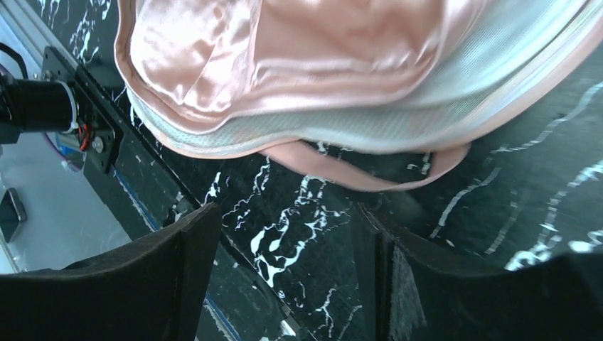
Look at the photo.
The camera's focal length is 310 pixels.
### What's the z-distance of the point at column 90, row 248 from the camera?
0.444 meters

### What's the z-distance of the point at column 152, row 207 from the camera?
0.340 meters

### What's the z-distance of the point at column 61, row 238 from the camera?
0.502 meters

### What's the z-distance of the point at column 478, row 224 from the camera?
0.168 meters

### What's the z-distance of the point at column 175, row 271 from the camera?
0.091 meters

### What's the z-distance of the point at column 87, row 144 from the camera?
0.390 meters

